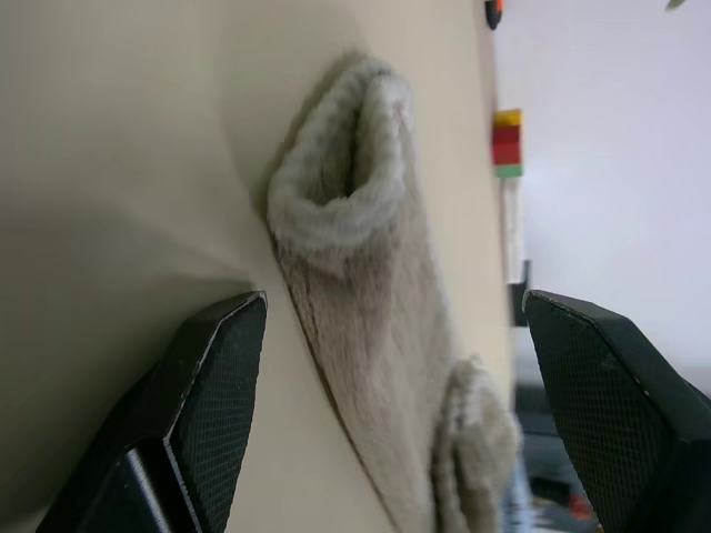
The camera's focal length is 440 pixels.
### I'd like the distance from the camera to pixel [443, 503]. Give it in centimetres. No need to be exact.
20 cm

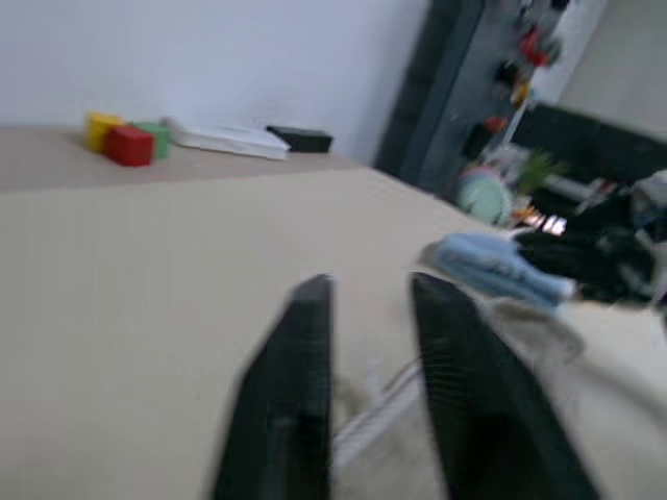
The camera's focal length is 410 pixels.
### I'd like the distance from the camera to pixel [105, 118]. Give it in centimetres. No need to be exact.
52 cm

